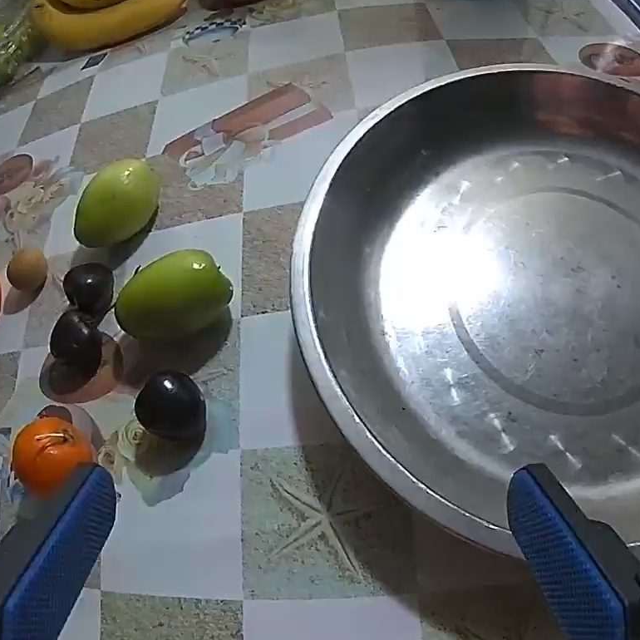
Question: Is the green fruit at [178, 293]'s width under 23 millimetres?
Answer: no

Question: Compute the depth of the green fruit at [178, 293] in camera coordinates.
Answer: Somewhere near 210 millimetres.

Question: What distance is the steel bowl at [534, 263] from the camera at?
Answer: Somewhere near 214 millimetres.

